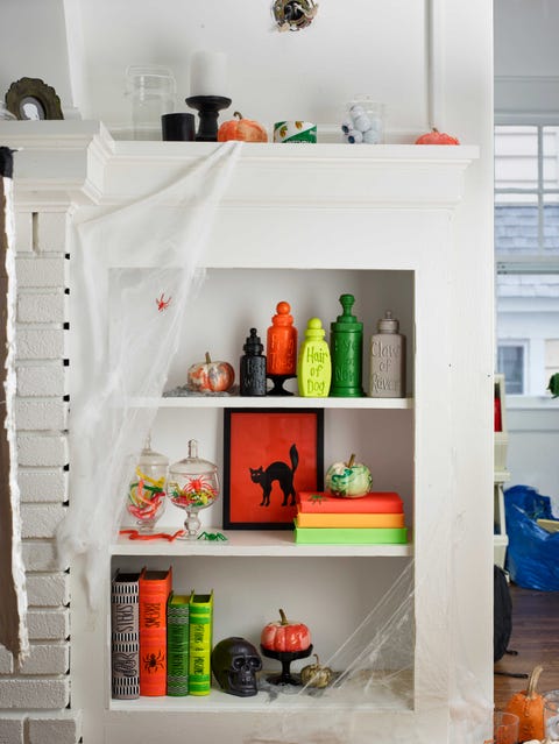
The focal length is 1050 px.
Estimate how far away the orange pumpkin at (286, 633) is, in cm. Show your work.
Opposite edges: (260, 636), (311, 636)
Actual size: about 12.8 cm
Apparent size = 311 - 260 = 51 px
Distance from the camera = focal length * actual size / apparent size = 1050 * 12.8 / 51 = 263.5 cm
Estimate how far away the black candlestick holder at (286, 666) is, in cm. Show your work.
Opposite edges: (260, 648), (313, 648)
Actual size: about 13.4 cm
Apparent size = 313 - 260 = 53 px
Distance from the camera = focal length * actual size / apparent size = 1050 * 13.4 / 53 = 265.5 cm
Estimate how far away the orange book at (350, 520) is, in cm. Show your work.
Opposite edges: (295, 519), (404, 520)
Actual size: about 26.9 cm
Apparent size = sqrt((404 - 295)^2 + (520 - 519)^2) = 109 px
Distance from the camera = focal length * actual size / apparent size = 1050 * 26.9 / 109 = 259.1 cm
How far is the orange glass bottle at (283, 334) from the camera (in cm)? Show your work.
Opposite edges: (282, 301), (280, 376)
Actual size: about 19.2 cm
Apparent size = sqrt((282 - 280)^2 + (376 - 301)^2) = 75 px
Distance from the camera = focal length * actual size / apparent size = 1050 * 19.2 / 75 = 268.8 cm
